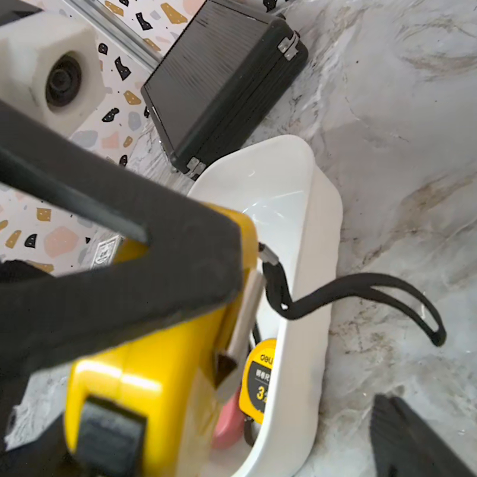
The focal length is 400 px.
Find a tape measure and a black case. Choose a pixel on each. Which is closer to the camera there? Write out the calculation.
Tape measure: at (260, 362), depth ≈ 29.0 cm
Black case: at (236, 57), depth ≈ 47.7 cm
Depths: 29.0 < 47.7
Closer: tape measure
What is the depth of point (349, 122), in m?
0.384
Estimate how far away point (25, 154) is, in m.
0.068
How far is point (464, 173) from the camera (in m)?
0.277
